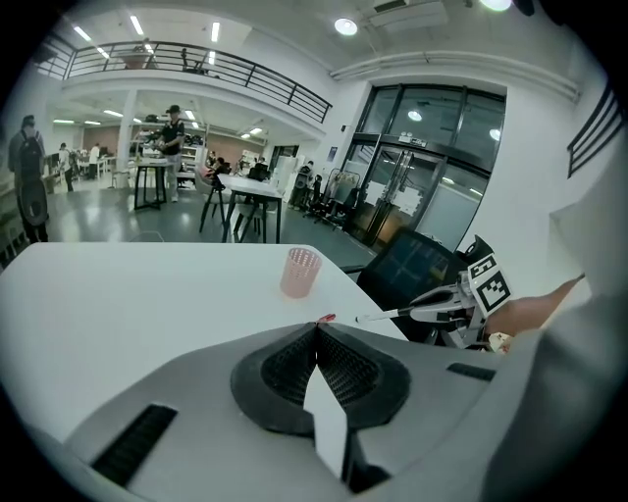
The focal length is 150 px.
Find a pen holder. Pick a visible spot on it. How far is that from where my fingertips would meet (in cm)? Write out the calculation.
Where the fingertips would meet: pixel (325, 318), depth ≈ 11.0 cm
Pen holder: pixel (304, 277), depth ≈ 34.9 cm
Forward = object depth − fingertip depth = 34.9 − 11.0 = 23.9 cm
Right of the fingertips ≈ -3.2 cm
Down from the fingertips ≈ 1.3 cm
Straight-line distance = √(forward² + right² + down²) = √(23.9² + (-3.2)² + 1.3²) = 24.1 cm
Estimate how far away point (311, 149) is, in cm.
440.3
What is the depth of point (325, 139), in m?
3.985
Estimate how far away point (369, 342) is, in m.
0.066
